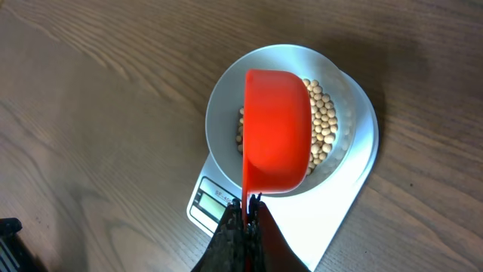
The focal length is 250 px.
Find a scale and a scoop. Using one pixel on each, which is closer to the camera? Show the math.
Scale: at (309, 212), depth ≈ 22.9 cm
Scoop: at (277, 121), depth ≈ 9.0 cm
Comparison: 9.0 < 22.9
Closer: scoop
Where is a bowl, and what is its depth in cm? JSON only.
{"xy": [294, 59], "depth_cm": 19.6}
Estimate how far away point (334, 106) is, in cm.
19.5
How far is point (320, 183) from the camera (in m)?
0.169
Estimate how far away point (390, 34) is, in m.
0.232
